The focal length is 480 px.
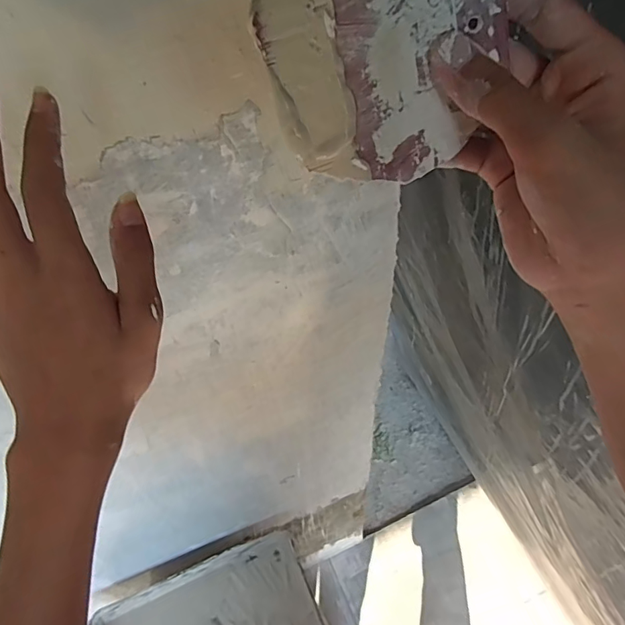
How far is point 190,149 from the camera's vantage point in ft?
1.13

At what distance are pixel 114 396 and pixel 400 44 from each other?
206 mm

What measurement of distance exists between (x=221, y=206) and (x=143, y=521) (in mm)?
571

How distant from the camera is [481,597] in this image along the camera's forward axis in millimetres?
1268

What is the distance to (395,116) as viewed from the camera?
7.70 inches

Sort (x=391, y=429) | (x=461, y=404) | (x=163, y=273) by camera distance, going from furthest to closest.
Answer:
(x=391, y=429), (x=461, y=404), (x=163, y=273)

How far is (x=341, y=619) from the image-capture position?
48.70 inches

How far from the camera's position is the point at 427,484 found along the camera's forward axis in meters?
1.45

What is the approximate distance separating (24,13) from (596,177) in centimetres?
29.6

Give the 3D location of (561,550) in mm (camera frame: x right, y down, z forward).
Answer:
(422, 399, 843)

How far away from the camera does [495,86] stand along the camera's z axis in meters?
0.17

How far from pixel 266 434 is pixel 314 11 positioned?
59.9cm

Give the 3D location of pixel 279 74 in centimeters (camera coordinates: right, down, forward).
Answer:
(-1.3, -9.4, 17.9)

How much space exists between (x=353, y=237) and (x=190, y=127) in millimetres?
201

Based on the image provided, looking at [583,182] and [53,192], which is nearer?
[583,182]

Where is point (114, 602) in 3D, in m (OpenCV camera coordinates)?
(-0.333, 0.481, 0.832)

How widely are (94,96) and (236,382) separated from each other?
0.36 meters

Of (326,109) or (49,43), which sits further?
(49,43)

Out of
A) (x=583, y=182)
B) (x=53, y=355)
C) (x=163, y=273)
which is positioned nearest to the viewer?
(x=583, y=182)

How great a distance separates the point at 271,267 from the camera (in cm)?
46.4

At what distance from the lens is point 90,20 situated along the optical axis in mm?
262

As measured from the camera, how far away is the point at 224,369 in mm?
545
